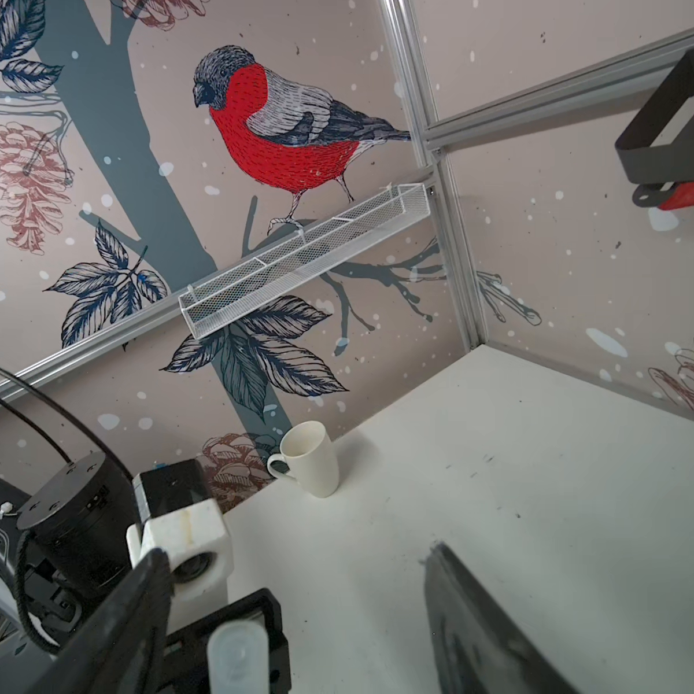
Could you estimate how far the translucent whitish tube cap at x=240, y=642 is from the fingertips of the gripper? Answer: Estimated at 28 mm.
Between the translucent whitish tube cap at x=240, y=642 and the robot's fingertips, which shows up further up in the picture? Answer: The robot's fingertips are further up in the picture.
